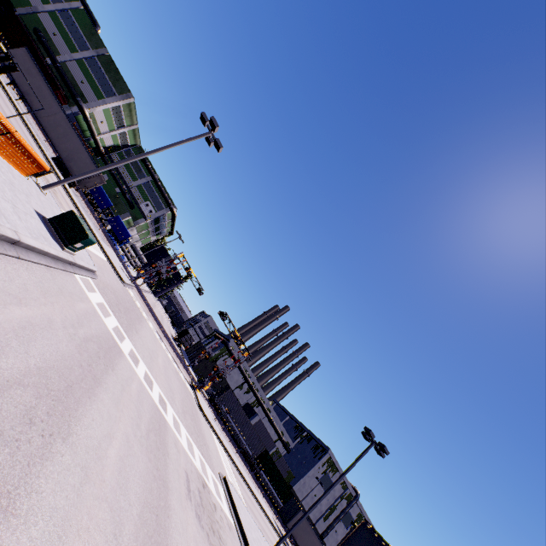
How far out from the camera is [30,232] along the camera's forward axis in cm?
857

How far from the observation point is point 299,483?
185 feet

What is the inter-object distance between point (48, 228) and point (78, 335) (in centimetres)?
552

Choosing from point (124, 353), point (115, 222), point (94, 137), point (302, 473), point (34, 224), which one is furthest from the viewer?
point (302, 473)

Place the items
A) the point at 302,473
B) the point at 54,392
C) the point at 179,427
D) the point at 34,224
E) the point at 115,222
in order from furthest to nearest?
1. the point at 302,473
2. the point at 115,222
3. the point at 179,427
4. the point at 34,224
5. the point at 54,392

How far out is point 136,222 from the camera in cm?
6047

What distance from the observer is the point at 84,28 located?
149ft

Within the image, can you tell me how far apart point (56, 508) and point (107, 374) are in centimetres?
544

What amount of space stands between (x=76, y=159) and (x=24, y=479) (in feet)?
116

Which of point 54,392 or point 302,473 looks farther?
point 302,473

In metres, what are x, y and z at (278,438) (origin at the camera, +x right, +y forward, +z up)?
(1.34, 66.06, -40.15)

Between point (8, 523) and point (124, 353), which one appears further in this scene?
point (124, 353)

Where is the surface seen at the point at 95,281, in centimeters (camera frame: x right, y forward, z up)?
(-1003, 1540, -46)

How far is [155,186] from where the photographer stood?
62812 millimetres

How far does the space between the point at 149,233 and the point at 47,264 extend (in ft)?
232

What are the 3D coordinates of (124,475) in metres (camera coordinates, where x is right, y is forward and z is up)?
(-3.35, 6.18, -4.59)

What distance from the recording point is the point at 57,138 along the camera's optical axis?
97.0 ft

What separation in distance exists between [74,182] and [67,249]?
25.8 m

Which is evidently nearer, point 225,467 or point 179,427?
point 179,427

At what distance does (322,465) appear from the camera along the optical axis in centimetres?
5916

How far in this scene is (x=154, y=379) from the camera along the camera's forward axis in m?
15.6

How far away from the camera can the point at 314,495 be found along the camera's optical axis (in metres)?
58.0

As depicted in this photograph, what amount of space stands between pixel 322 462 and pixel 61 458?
222ft
